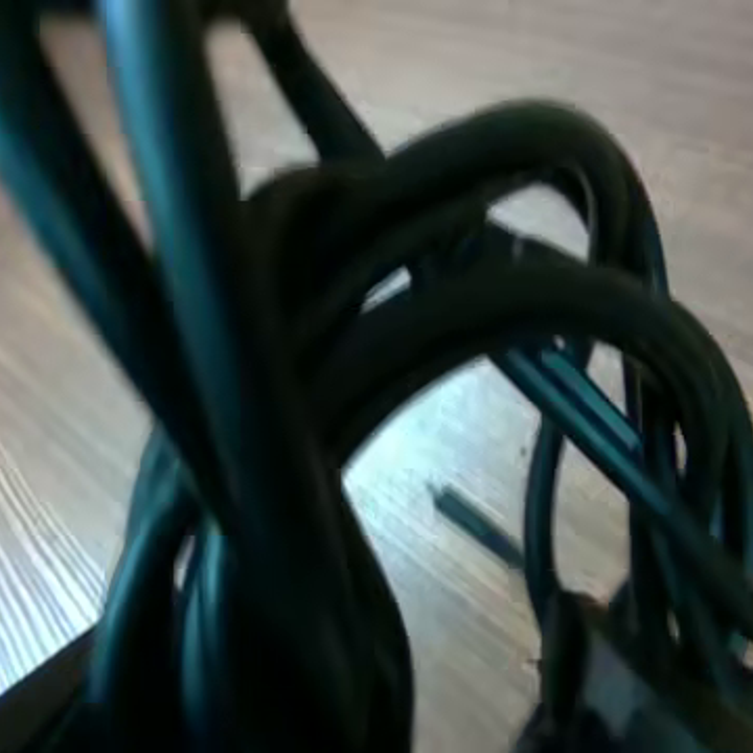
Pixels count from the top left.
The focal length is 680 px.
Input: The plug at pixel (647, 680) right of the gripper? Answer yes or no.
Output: yes
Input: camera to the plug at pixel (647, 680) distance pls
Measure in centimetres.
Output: 6.7 centimeters
